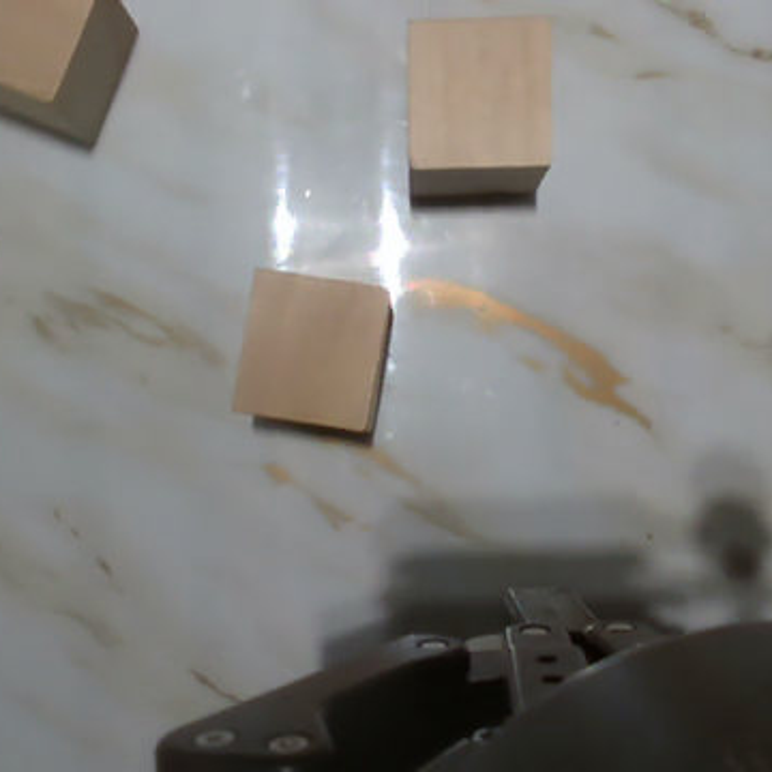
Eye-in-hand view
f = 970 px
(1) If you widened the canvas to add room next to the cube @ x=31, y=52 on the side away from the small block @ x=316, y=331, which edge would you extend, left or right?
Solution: left
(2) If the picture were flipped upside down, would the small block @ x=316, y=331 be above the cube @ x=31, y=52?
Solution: yes
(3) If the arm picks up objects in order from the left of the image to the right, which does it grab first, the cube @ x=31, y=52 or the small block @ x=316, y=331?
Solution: the cube
